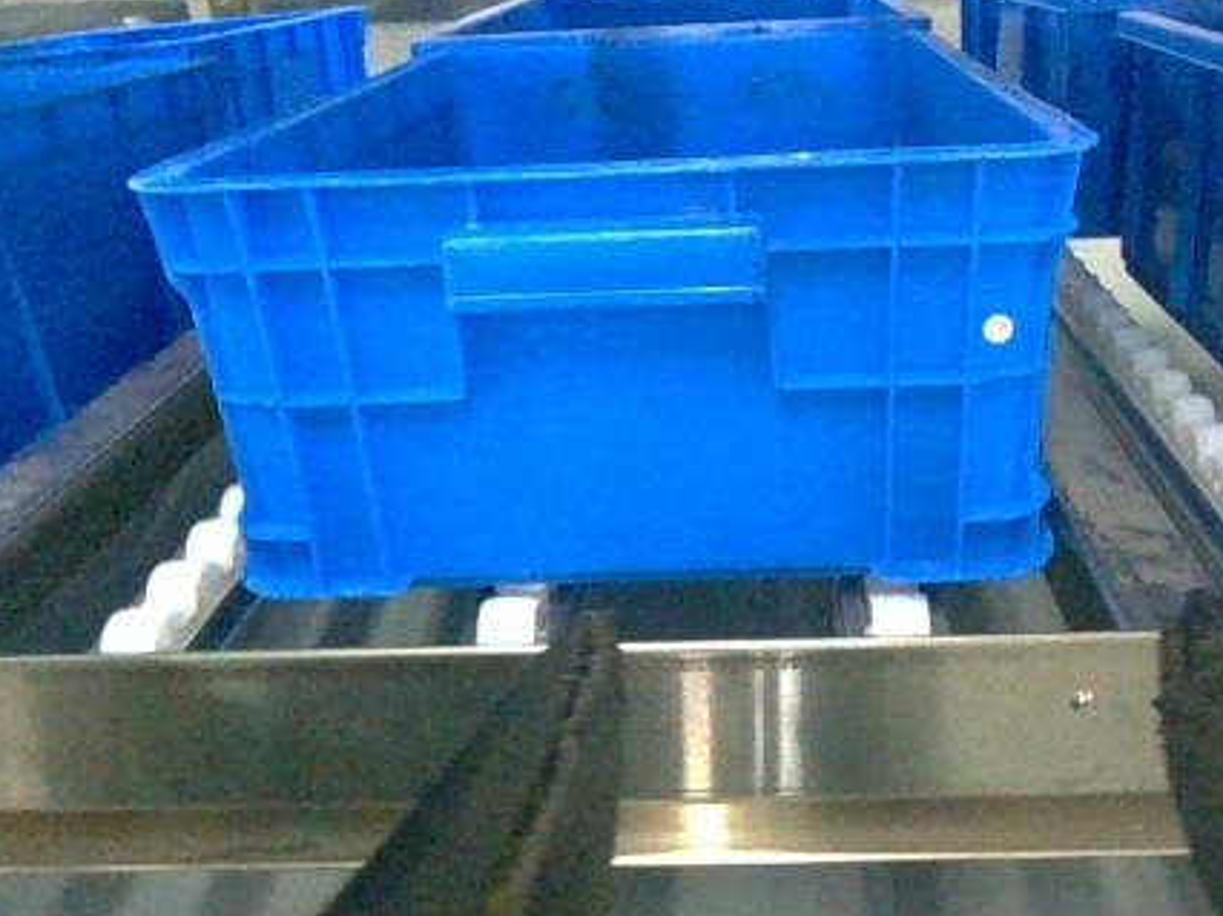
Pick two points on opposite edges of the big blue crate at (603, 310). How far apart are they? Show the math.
Real size ≈ 29.3 cm
Opposite edges: (197, 321), (1049, 299)
Size in pixels = sqrt((1049 - 197)^2 + (321 - 299)^2) = 852 px
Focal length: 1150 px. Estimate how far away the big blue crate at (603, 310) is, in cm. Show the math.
Distance = focal length * real size / size in pixels = 1150 * 29.3 / 852 = 39.5 cm
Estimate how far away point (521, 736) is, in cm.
8.2
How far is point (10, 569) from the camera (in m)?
0.47
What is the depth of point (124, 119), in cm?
68.3
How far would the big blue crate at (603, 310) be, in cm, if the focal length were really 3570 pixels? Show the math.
Distance = focal length * real size / size in pixels = 3570 * 29.3 / 852 = 122.8 cm
